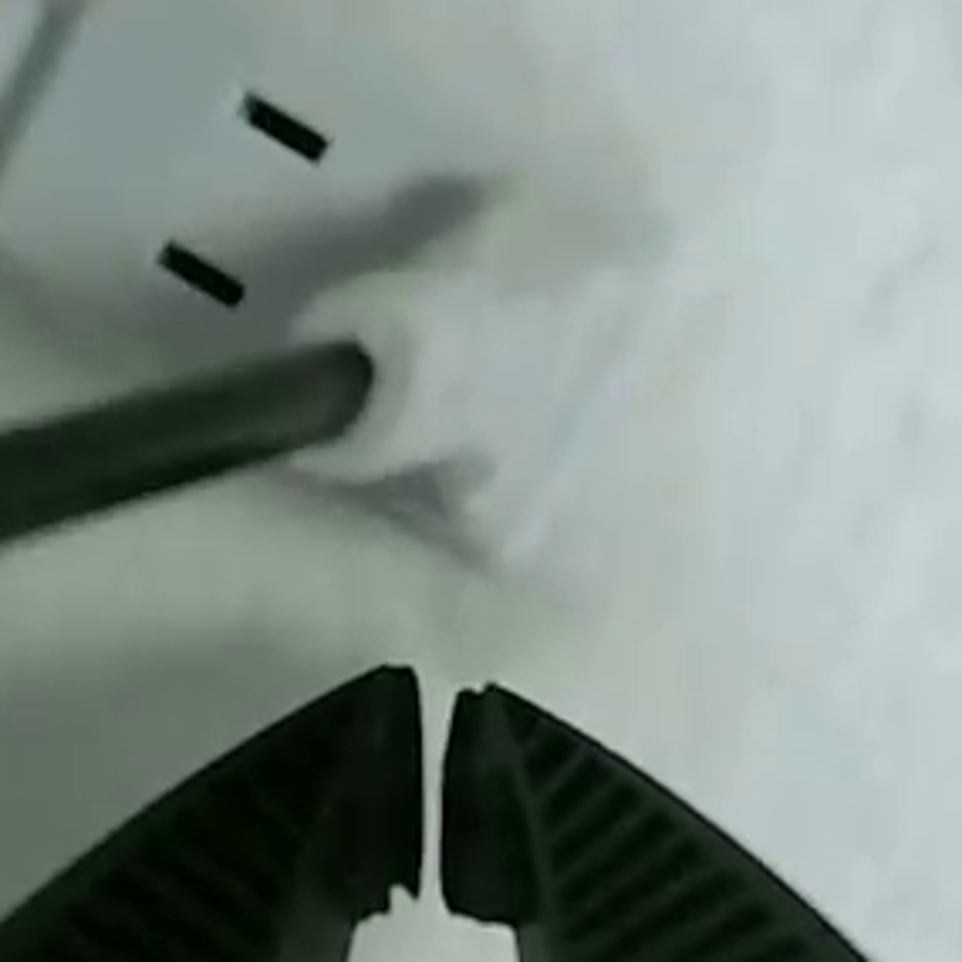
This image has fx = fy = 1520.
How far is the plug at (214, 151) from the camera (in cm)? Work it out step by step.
True span ≈ 2.8 cm
Endpoints: (122, 319), (289, 18)
Apparent span = √((289 - 122)² + (319 - 18)²) = 344 px
Distance from the camera = focal length · true span / apparent span = 1520 · 2.8 / 344 = 12.4 cm
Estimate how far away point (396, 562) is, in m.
0.130
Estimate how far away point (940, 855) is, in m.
0.132
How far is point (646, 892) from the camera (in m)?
0.106
